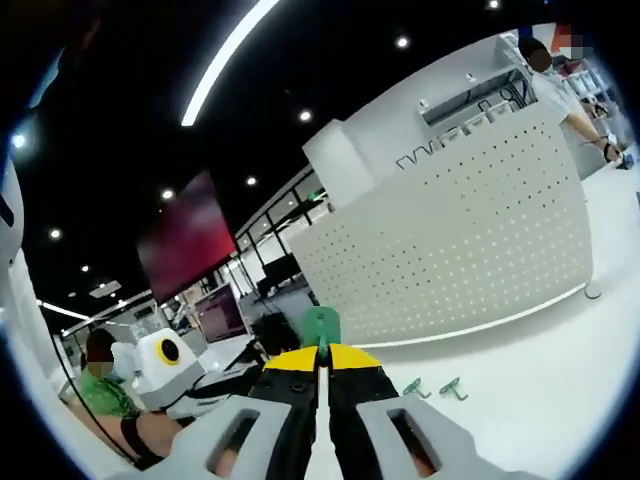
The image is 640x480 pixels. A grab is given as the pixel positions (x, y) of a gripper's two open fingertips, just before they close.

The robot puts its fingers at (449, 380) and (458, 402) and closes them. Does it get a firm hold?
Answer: Yes

